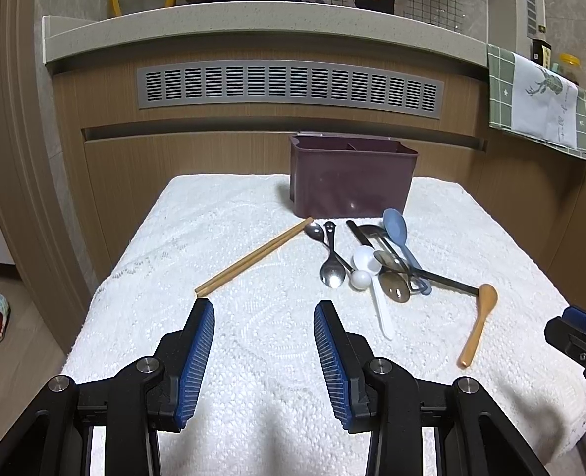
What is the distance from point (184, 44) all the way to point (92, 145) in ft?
0.911

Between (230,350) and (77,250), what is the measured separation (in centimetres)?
56.3

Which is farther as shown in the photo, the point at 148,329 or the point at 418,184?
the point at 418,184

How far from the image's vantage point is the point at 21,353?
64.3cm

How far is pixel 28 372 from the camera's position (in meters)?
0.598

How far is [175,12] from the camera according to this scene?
1.233ft

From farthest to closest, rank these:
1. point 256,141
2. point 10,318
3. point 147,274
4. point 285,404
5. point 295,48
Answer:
point 10,318 > point 256,141 > point 295,48 > point 147,274 > point 285,404

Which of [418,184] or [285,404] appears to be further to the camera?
[418,184]

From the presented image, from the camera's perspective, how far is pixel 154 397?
0.066m

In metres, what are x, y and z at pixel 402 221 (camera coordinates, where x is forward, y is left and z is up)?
(0.419, -0.159, 0.023)

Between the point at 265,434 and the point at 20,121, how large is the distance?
593 millimetres

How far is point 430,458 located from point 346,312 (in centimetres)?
16.5

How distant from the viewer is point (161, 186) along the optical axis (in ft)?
1.873

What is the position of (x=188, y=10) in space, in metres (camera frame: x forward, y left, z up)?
(0.378, 0.163, 0.378)

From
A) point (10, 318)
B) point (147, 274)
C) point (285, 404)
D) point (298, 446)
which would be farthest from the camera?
point (10, 318)

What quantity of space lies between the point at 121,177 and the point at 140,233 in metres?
0.254

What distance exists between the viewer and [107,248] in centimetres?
63.8

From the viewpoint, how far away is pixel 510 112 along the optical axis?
0.497 m

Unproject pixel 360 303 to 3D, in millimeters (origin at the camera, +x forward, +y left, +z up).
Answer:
(305, -71, -67)

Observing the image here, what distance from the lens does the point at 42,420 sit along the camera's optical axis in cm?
4.6

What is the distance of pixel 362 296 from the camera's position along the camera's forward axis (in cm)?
31.4

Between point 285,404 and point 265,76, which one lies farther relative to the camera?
point 265,76

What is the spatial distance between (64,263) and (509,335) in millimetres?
772
